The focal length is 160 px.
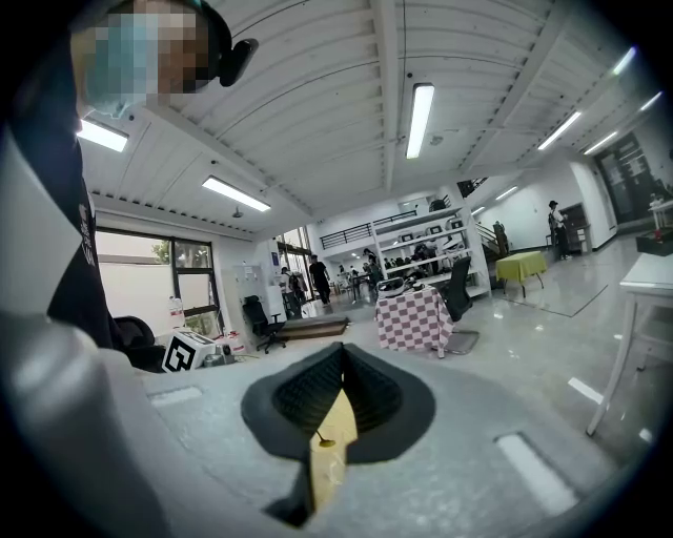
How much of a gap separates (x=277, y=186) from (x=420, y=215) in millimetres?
2729

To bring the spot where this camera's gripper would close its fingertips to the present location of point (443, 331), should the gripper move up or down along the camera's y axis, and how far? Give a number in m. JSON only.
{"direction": "down", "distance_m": 0.612}

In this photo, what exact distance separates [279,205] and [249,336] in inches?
118.24

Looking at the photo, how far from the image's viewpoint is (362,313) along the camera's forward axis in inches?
145.51

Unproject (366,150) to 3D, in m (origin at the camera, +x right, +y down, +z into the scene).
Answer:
(0.431, -1.857, 2.272)

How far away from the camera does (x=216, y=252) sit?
127.23 inches

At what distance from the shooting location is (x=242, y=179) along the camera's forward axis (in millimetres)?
2149

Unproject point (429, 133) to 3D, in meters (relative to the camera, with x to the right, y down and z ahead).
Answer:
(1.426, -2.080, 1.923)

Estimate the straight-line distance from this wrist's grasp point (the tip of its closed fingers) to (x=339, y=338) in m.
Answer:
3.03

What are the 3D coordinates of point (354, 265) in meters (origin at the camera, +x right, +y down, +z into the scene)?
(0.541, 0.042, 5.771)

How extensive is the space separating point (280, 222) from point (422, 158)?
12.208 ft

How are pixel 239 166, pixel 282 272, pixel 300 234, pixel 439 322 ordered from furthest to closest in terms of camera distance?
pixel 300 234, pixel 282 272, pixel 239 166, pixel 439 322

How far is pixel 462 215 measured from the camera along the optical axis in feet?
9.41

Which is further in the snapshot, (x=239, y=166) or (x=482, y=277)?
(x=482, y=277)

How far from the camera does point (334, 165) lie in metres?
2.49

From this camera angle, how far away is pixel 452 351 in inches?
56.06

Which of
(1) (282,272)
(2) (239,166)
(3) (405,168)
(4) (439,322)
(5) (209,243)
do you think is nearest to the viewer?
(4) (439,322)

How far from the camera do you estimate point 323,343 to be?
2.72 metres

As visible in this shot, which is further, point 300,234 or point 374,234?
point 300,234

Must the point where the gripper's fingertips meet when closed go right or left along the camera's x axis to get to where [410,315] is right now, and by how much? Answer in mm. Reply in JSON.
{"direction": "right", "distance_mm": 716}

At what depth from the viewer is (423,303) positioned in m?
1.45

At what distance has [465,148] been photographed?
91.74 inches

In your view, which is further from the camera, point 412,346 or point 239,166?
point 239,166

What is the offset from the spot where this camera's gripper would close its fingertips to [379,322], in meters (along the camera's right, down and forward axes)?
(0.411, 0.548, 1.466)

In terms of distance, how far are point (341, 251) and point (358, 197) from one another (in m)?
2.29

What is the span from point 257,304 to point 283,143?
3414 millimetres

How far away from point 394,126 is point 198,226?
13.090 feet
